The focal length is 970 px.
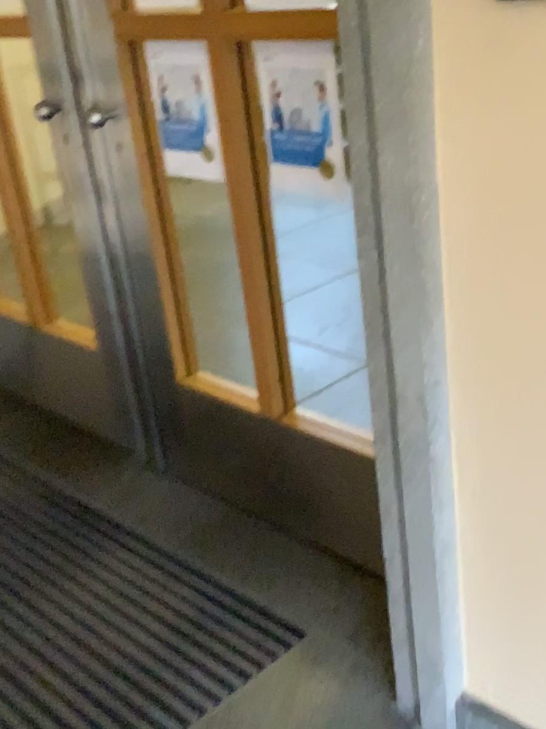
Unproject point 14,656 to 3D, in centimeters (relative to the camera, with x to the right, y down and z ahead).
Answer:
(-55, 62, 211)

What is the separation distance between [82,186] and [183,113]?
428mm

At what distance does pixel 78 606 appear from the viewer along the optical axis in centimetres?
224

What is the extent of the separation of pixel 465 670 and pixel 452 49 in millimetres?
1036

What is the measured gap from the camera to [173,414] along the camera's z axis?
8.83 feet

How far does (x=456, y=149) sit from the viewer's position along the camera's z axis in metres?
1.32

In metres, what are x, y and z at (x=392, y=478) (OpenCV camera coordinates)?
(0.20, 0.19, 1.61)

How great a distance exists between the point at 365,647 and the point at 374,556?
228 millimetres

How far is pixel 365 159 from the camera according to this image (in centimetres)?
139

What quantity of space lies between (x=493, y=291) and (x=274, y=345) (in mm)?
878

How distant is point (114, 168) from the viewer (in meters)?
2.38

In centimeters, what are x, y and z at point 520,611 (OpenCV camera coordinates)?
(39, 39, 155)

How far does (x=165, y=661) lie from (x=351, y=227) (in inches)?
41.5

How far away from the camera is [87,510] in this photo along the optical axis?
2629mm

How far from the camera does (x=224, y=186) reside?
2118 mm

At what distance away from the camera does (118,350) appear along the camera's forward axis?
264 centimetres

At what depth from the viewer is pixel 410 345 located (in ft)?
4.90
